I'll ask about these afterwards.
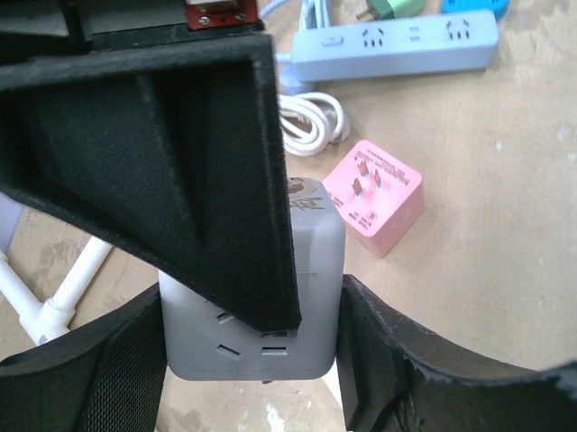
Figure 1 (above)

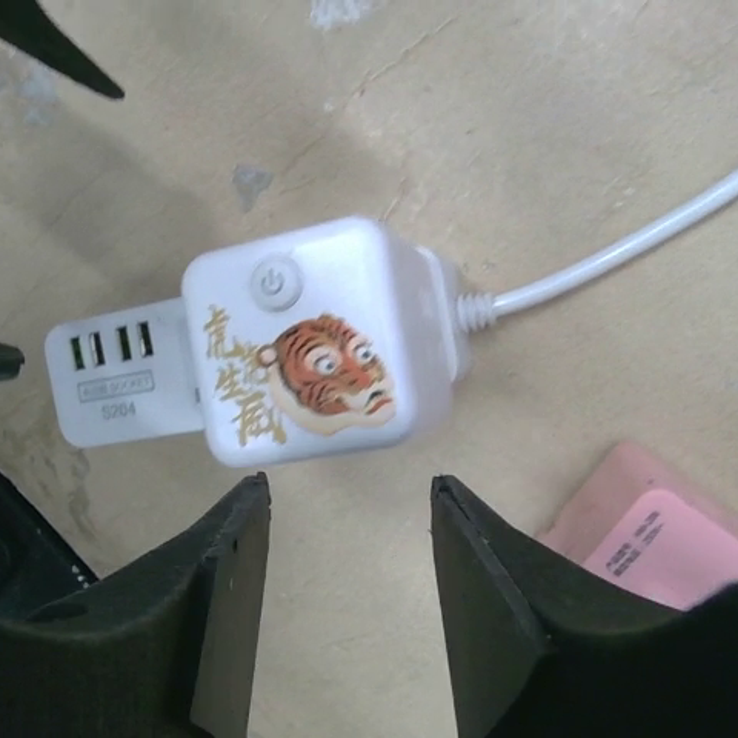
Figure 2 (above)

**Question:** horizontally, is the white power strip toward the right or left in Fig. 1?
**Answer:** Right.

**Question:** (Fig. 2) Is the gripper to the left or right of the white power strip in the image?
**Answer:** Right.

